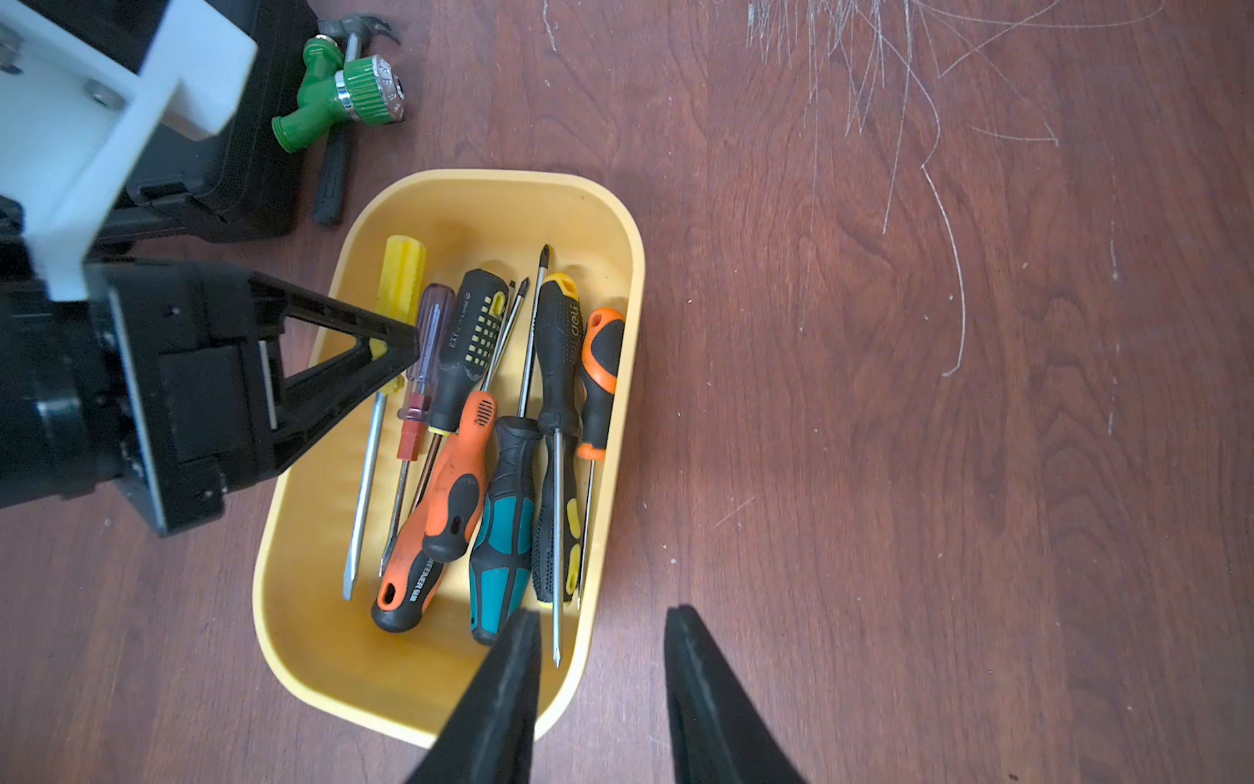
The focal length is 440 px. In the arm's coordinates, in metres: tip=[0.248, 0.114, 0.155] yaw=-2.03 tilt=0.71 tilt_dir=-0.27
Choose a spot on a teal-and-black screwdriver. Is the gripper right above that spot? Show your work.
Teal-and-black screwdriver: pixel (505, 542)
Going straight down, the gripper lands at: (653, 553)
Gap right in the picture ≈ -0.072 m
Gap up in the picture ≈ 0.007 m
Picture right, in the arm's axes = (cos(yaw), sin(yaw)) = (cos(-2.03), sin(-2.03)) = (-0.443, -0.896)
Picture up, in the arm's axes = (-sin(yaw), cos(yaw)) = (0.896, -0.443)
Move = gap right · picture right + gap up · picture up = -0.072 · (-0.443, -0.896) + 0.007 · (0.896, -0.443) = (0.038, 0.061) m
Goal = tip + move = (0.248, 0.114) + (0.038, 0.061) = (0.286, 0.175) m
Distance to move = √(0.038² + 0.061²) = 0.072 m
Lined up (within 0.02 m)? 0.072 ≥ 0.02, so no
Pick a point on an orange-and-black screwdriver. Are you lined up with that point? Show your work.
Orange-and-black screwdriver: pixel (434, 515)
Going straight down, the gripper lands at: (653, 553)
Gap right in the picture ≈ -0.104 m
Gap up in the picture ≈ 0.019 m
Picture right, in the arm's axes = (cos(yaw), sin(yaw)) = (cos(-2.03), sin(-2.03)) = (-0.443, -0.896)
Picture up, in the arm's axes = (-sin(yaw), cos(yaw)) = (0.896, -0.443)
Move = gap right · picture right + gap up · picture up = -0.104 · (-0.443, -0.896) + 0.019 · (0.896, -0.443) = (0.063, 0.085) m
Goal = tip + move = (0.248, 0.114) + (0.063, 0.085) = (0.311, 0.199) m
Distance to move = √(0.063² + 0.085²) = 0.106 m
Lined up (within 0.02 m)? 0.106 ≥ 0.02, so no
